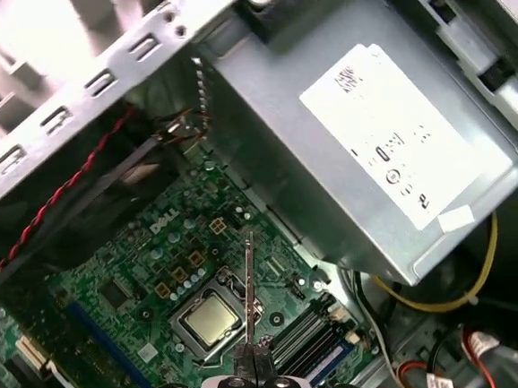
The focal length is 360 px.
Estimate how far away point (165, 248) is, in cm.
28.9
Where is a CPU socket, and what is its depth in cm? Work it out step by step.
Location: (208, 322)
Edge pixels: (184, 343), (236, 297)
Span in the image = √((236 - 184)² + (343 - 297)²) = 69 px
Real span ≈ 5.5 cm
Depth = focal length × real span / span in the image = 360 × 5.5 / 69 = 28.7 cm
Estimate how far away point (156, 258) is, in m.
0.281
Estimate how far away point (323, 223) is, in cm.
19.5
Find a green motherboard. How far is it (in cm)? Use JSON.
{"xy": [148, 315], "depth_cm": 28.6}
